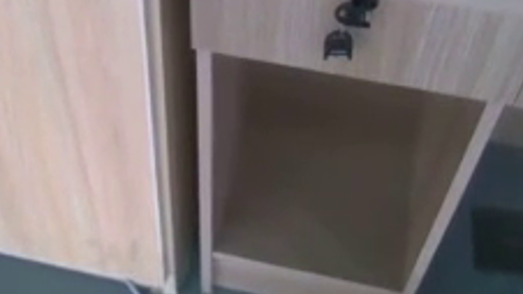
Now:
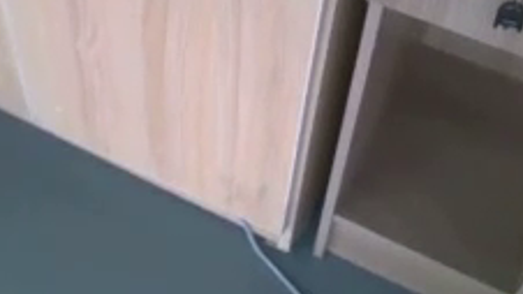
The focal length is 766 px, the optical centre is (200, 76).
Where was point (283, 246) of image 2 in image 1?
[169, 292]
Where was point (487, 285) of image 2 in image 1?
[378, 288]
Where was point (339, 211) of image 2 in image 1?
[217, 248]
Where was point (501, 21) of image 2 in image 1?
[330, 52]
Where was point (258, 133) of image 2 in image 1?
[114, 195]
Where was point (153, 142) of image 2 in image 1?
[9, 221]
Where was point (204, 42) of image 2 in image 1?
[35, 117]
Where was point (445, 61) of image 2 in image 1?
[292, 65]
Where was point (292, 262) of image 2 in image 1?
out of view
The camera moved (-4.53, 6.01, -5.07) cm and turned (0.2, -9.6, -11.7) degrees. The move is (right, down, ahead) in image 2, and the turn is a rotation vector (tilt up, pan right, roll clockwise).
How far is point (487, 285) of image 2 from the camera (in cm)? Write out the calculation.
Match in image 1: (378, 288)
Lens distortion: small
Without the rotation = (378, 288) rotated by (-0.2, 9.6, 11.7) degrees = (469, 348)
Disparity in y = 348 − 285 = 63 px
Pixels from centre = 348 − 76 = 272 px
Depth = (focal length × move down − pixels from centre × move ahead) / disparity = (766 × 6.01 − 272 × (-5.07)) / 63 = (4603.66 − (-1379.04)) / 63 = 5982.7 / 63 = 95.0 cm
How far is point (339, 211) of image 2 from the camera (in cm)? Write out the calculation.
Match in image 1: (217, 248)
Lens distortion: small
Without the rotation = (217, 248) rotated by (-0.2, 9.6, 11.7) degrees = (310, 266)
Disparity in y = 266 − 211 = 55 px
Pixels from centre = 266 − 76 = 190 px
Depth = (focal length × move down − pixels from centre × move ahead) / disparity = (766 × 6.01 − 190 × (-5.07)) / 55 = (4603.66 − (-963.3)) / 55 = 5566.96 / 55 = 101.2 cm
